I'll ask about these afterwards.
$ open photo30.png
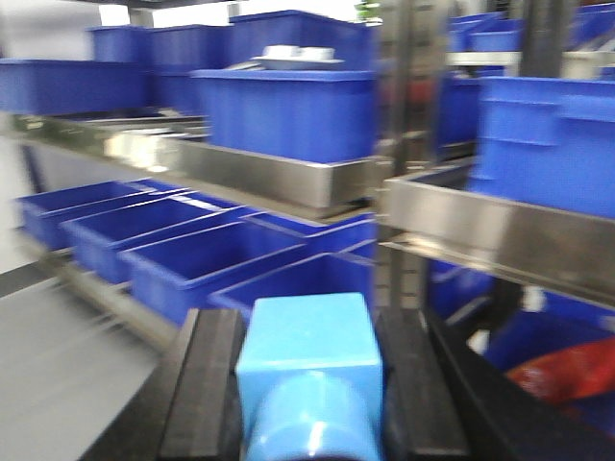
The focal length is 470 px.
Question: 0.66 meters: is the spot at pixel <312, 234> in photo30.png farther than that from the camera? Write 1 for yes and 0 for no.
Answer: 1

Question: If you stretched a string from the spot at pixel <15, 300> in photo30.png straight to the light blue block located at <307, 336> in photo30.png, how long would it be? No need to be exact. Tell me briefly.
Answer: roughly 2.5 meters

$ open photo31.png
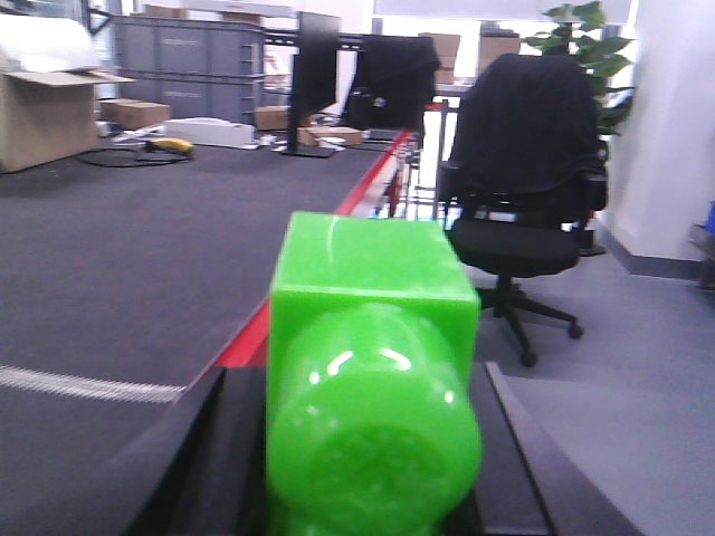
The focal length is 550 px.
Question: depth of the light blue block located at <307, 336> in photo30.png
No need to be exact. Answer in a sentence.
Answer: It's roughly 0.1 meters from the lens.

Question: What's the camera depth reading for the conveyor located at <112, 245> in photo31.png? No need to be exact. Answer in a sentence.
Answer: The depth is 1.0 meters.

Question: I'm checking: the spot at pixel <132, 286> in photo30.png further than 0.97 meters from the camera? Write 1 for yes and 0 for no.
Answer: 1

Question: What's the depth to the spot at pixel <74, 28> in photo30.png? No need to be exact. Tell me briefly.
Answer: Approximately 2.1 meters.

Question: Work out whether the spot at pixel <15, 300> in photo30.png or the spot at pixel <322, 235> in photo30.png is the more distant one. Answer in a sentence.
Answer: The spot at pixel <15, 300> in photo30.png is the farther one.

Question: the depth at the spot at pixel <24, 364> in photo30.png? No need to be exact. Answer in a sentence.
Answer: It's 1.7 meters away.

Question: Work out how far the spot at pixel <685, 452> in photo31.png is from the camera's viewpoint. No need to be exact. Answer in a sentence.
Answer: The camera is 1.7 meters from the spot at pixel <685, 452> in photo31.png.

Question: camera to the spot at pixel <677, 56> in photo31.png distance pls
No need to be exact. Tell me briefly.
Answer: 2.8 meters or so.

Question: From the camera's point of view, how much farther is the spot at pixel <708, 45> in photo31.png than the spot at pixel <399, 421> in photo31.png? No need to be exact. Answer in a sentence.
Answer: The spot at pixel <708, 45> in photo31.png sits 2.6 meters further back.

